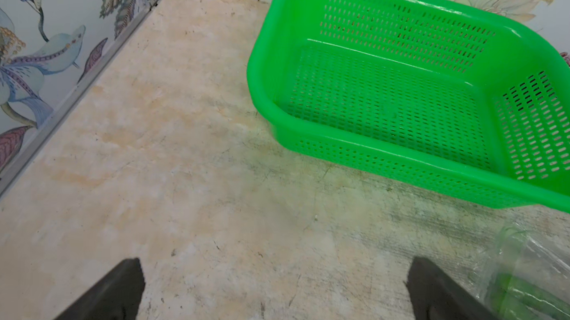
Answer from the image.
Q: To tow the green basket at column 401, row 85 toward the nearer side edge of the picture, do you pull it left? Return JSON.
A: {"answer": "no"}
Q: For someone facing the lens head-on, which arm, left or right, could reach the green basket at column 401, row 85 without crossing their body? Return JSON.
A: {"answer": "left"}
